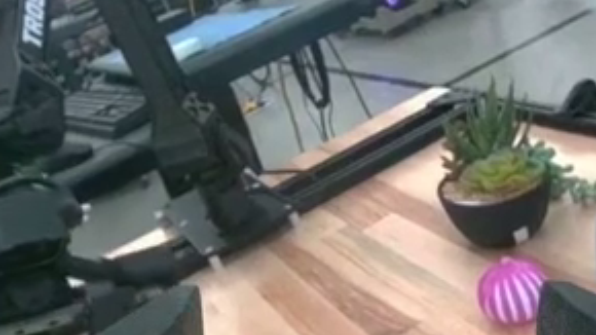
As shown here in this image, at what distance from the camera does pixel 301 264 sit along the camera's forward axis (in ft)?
2.34

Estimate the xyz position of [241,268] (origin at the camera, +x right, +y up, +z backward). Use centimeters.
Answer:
(-6.3, -11.4, -75.0)

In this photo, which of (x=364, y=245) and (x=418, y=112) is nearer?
(x=364, y=245)

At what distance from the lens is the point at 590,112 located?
30.78 inches

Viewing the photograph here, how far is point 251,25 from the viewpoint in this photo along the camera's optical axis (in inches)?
50.50

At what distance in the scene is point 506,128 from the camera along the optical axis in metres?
0.62

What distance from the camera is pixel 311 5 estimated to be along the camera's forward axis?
1.29 meters

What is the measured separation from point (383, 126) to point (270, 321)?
0.41 m

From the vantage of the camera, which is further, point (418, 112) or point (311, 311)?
point (418, 112)

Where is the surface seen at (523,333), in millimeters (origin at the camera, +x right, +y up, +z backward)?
(172, -127, -502)

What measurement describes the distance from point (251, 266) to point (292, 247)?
0.166 feet

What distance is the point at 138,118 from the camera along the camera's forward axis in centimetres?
121.3

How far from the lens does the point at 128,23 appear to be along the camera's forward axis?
0.67 meters

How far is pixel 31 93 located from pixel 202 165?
286mm

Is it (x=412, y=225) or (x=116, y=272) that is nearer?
(x=116, y=272)

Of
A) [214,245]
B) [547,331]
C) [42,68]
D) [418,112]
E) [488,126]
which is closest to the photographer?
[547,331]

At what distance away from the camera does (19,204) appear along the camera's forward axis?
15.30 inches

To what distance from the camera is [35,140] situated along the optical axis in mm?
471

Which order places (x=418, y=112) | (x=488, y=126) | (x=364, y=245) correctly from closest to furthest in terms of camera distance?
(x=488, y=126) → (x=364, y=245) → (x=418, y=112)

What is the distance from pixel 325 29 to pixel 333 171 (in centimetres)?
49.5

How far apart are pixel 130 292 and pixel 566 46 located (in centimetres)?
360.0

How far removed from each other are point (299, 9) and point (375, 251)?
72.0 cm

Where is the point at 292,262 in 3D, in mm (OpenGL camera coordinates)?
(-5, -103, -724)
